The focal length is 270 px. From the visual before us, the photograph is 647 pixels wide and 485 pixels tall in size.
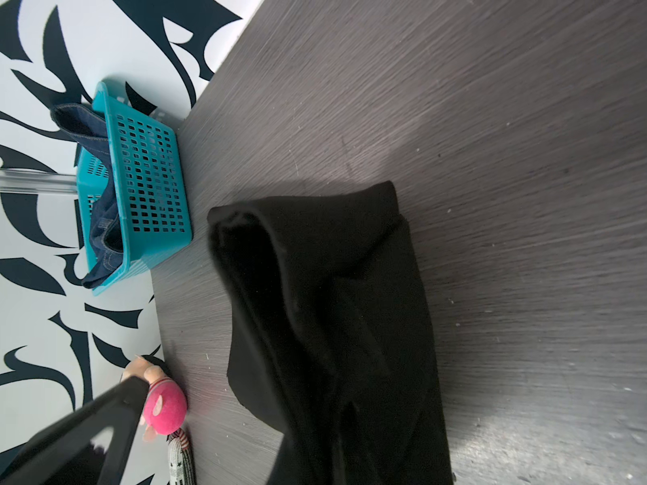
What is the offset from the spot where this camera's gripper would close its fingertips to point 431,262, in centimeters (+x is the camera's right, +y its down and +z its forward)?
(7.7, -3.8, 9.9)

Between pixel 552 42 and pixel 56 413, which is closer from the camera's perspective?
pixel 552 42

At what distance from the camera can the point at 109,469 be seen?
162 millimetres

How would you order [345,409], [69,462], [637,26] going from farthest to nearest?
[69,462], [637,26], [345,409]

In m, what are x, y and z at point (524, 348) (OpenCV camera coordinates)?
(0.118, 0.059, 0.157)

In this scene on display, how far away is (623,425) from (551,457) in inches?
1.58

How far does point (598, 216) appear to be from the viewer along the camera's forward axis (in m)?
0.134

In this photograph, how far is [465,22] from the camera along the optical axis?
0.170 metres

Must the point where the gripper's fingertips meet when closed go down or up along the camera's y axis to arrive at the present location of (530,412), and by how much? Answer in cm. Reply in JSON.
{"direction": "down", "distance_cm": 4.2}

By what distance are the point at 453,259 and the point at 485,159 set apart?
0.062 meters

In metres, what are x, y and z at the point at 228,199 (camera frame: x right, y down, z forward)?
(-0.133, -0.056, 0.381)

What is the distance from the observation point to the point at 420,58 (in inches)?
7.50

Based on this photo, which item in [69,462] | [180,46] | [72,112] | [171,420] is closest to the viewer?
[69,462]

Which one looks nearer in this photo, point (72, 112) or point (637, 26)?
point (637, 26)

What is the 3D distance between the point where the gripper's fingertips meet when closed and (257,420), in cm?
33.4

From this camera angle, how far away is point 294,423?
0.071 meters

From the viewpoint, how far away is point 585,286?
0.138 meters

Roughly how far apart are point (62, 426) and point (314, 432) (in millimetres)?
206

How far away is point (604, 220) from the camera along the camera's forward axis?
0.434ft

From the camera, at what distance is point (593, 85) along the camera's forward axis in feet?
0.437

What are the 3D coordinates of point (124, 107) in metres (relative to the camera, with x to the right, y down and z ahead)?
(-0.298, -0.190, 0.413)

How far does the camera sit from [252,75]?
326 mm

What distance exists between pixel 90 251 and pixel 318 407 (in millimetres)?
738

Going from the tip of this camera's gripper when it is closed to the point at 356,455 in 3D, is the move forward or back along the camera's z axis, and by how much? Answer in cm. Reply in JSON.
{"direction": "back", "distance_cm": 3.1}

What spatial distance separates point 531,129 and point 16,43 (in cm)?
54.7

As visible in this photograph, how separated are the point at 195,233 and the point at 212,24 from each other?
0.283 meters

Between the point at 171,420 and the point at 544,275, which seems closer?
the point at 544,275
